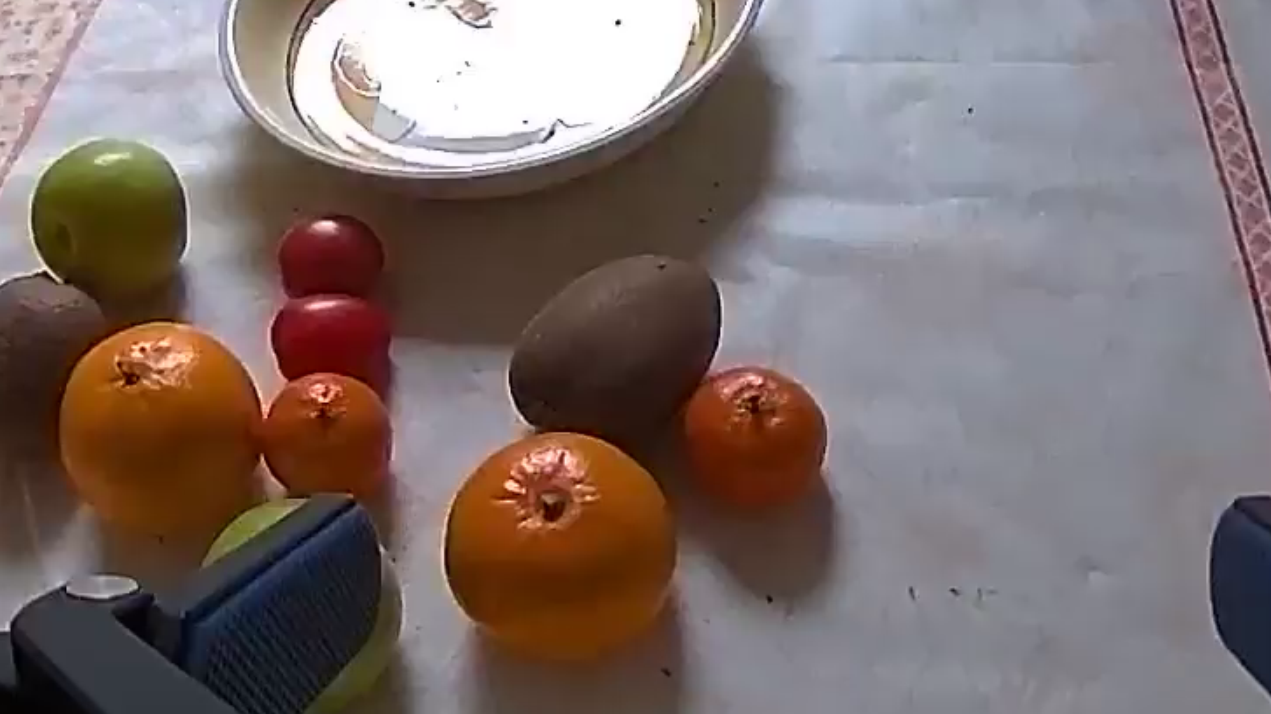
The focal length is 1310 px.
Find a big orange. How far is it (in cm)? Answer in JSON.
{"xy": [562, 543], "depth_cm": 30.4}
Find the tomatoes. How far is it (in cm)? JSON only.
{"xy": [331, 258], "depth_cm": 38.9}
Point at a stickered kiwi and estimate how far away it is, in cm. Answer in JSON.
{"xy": [25, 363], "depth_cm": 34.2}
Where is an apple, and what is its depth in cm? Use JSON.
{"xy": [107, 219], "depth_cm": 37.7}
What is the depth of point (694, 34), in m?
0.473
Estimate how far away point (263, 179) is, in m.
0.439
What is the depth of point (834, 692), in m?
0.320
